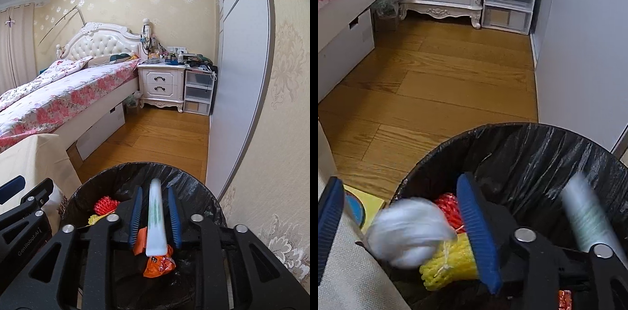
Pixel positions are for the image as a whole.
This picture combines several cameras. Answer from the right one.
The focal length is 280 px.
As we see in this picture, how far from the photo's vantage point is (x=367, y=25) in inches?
47.45

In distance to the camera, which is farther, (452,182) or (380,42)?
(380,42)

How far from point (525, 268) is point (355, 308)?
86 mm

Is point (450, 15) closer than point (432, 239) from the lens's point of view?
No

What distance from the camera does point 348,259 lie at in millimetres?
124

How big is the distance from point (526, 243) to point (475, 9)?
5.549ft

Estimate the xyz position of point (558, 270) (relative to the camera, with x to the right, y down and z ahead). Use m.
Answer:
(0.028, 0.035, 0.077)

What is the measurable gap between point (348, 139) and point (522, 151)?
0.831m

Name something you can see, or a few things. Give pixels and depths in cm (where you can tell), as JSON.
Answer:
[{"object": "blurred white wad", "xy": [413, 237]}, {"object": "black liner", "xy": [544, 145], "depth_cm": 30.5}]

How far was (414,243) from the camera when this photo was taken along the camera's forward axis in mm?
207

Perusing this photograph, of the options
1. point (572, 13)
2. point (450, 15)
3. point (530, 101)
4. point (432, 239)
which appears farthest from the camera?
point (450, 15)

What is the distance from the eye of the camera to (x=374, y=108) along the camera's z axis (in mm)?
1068

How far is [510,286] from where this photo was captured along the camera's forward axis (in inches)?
2.84

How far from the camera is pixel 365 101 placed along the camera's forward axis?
109.1cm

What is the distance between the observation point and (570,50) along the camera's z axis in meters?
0.815

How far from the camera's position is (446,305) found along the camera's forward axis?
0.238 m

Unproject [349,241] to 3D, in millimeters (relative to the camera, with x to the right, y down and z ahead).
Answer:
(-62, 48, 131)

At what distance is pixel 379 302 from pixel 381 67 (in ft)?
4.275
